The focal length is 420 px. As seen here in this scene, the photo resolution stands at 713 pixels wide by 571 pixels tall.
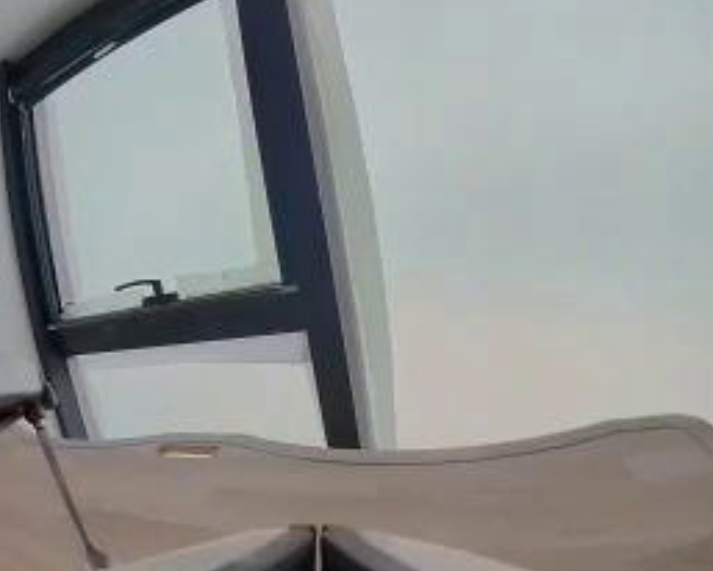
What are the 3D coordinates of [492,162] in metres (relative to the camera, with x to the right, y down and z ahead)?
(0.269, -0.245, 0.809)

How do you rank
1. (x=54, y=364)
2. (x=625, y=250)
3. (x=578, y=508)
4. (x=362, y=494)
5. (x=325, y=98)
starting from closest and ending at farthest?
1. (x=578, y=508)
2. (x=362, y=494)
3. (x=625, y=250)
4. (x=325, y=98)
5. (x=54, y=364)

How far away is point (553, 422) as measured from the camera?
0.83 m

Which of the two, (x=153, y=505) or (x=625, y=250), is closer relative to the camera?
(x=153, y=505)

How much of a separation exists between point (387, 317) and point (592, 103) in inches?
23.61

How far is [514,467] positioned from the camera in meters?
0.42

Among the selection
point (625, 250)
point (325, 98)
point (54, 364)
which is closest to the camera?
point (625, 250)

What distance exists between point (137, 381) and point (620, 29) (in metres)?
1.44

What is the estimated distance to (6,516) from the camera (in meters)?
0.39

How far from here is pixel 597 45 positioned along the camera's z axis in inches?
28.64

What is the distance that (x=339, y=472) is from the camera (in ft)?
1.52

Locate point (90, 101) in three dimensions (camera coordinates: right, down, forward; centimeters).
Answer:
(-74.3, -54.2, 101.5)

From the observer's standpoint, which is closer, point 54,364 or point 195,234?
point 195,234

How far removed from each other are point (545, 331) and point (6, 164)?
1.54 meters

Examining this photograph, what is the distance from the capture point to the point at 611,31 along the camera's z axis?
2.348 ft

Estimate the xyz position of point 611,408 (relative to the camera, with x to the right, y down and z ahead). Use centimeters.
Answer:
(54.1, 25.0, 79.6)

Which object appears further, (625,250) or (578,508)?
(625,250)

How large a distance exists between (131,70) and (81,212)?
429 millimetres

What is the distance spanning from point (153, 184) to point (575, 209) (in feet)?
3.21

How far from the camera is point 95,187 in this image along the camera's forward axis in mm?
1050

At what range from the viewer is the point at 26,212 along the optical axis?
3.470 ft

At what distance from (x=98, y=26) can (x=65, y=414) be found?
3.804 feet

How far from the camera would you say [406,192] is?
0.86 metres
